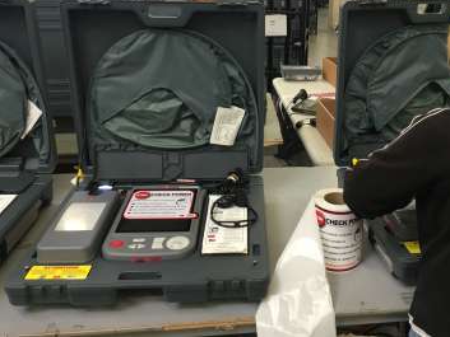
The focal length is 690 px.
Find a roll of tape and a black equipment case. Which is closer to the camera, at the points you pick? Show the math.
Roll of tape: at (338, 230), depth ≈ 160.1 cm
Black equipment case: at (153, 153), depth ≈ 185.0 cm
Comparison: 160.1 < 185.0
Answer: roll of tape
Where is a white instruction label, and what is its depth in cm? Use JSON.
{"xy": [161, 205], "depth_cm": 167.5}
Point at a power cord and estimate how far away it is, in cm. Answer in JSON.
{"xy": [233, 199], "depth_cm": 173.1}
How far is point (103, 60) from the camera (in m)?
1.840
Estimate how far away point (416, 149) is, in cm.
142.8
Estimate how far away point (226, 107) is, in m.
1.877
